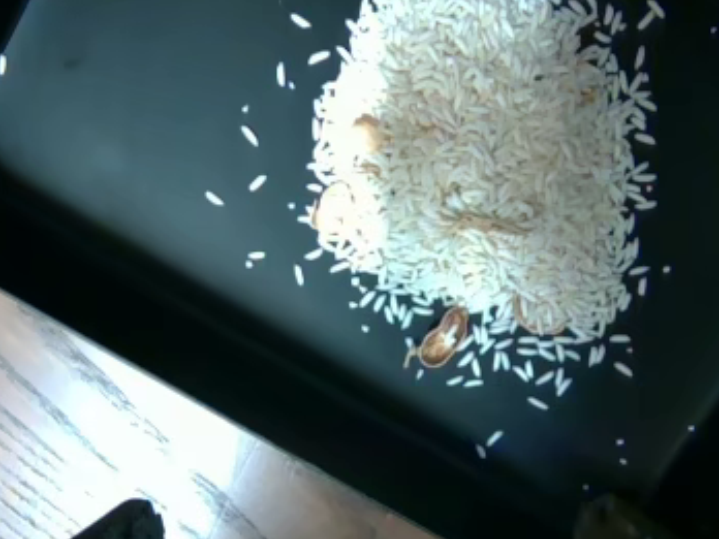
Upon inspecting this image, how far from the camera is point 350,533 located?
22.7 centimetres

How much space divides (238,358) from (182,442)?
0.04 meters

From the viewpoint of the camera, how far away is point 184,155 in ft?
0.67

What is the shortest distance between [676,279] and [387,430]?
0.342ft

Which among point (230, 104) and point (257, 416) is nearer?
point (257, 416)

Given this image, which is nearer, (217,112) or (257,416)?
(257,416)

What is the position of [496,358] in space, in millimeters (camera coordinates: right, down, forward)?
(44, 29, 214)

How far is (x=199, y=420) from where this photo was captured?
8.68 inches

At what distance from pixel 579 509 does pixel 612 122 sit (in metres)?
0.13

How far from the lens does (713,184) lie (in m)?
0.21

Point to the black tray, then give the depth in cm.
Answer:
(114, 110), 20.3 cm

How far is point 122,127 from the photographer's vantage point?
0.20 meters

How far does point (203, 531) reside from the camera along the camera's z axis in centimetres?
22.6

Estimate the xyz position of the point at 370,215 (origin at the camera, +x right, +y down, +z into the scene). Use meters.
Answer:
(0.004, -0.016, 0.205)

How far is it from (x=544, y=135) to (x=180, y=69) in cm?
10.9

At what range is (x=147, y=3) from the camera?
19.9cm

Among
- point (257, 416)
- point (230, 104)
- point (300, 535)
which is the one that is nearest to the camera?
point (257, 416)

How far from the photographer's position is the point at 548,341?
0.21 m
